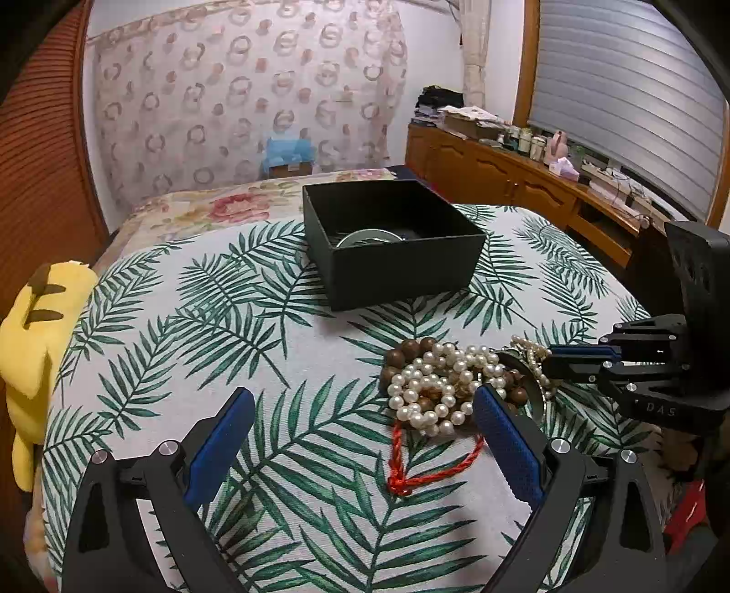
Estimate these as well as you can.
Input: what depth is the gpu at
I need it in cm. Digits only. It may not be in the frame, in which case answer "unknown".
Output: unknown
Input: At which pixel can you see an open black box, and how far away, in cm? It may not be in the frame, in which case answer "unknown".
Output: x=393, y=247, 18.2 centimeters
